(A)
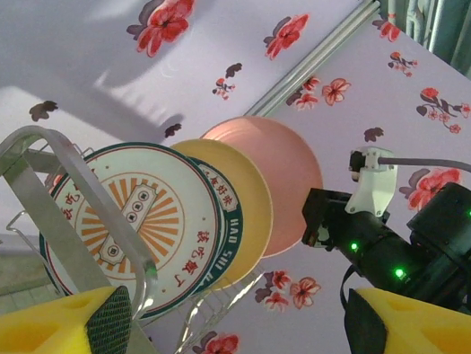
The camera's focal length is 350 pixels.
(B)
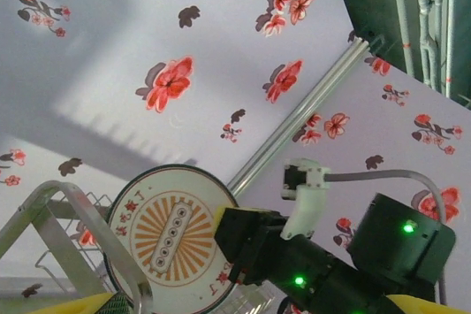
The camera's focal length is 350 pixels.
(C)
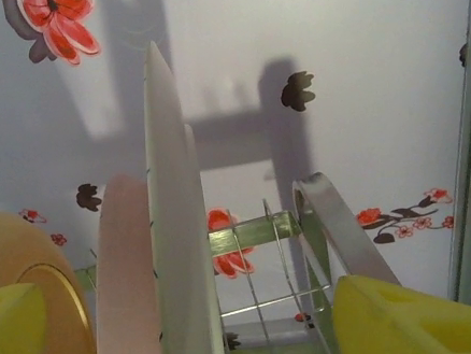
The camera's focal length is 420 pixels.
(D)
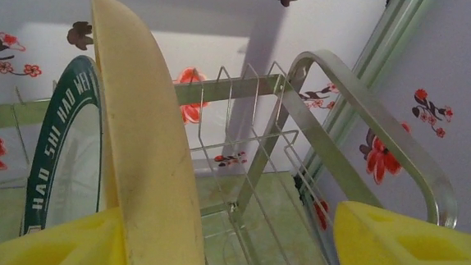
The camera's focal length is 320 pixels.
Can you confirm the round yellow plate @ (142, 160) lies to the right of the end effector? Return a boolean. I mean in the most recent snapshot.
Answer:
False
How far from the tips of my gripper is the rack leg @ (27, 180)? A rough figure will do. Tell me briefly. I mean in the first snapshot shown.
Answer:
Something like 307 mm.
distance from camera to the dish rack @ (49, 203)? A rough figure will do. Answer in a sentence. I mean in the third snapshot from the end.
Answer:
That's 408 mm.
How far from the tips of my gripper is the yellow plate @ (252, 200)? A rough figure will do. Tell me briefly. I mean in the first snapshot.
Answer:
approx 350 mm
